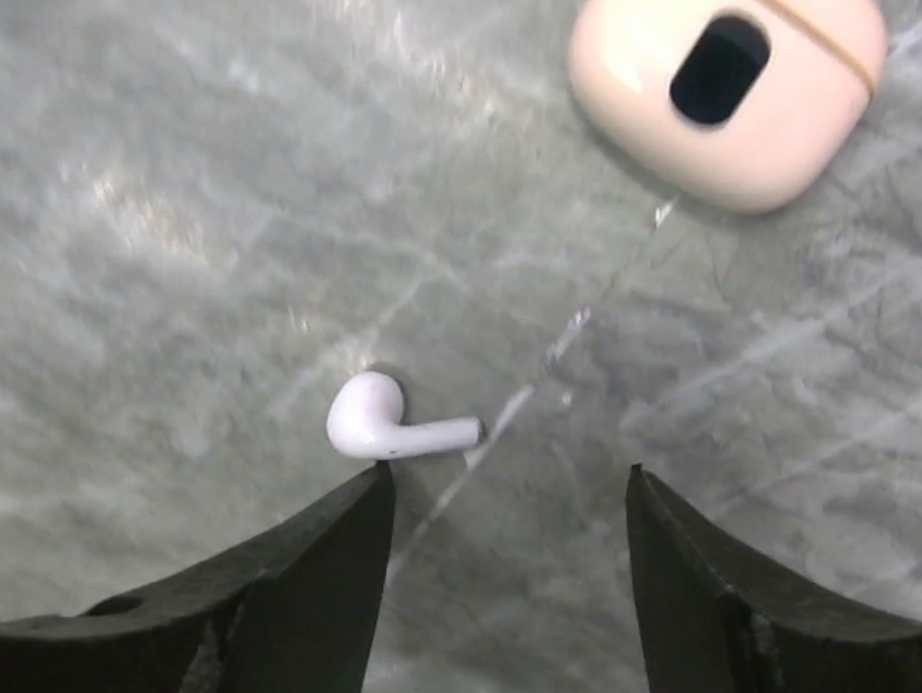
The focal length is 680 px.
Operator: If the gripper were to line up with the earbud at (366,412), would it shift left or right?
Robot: left
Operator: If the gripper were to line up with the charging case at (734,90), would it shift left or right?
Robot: right
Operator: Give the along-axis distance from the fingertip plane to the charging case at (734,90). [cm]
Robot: 3.4 centimetres
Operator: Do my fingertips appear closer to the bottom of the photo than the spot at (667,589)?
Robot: no
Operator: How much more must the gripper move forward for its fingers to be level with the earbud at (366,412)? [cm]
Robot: 0.8 centimetres
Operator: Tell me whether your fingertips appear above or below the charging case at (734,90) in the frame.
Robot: below
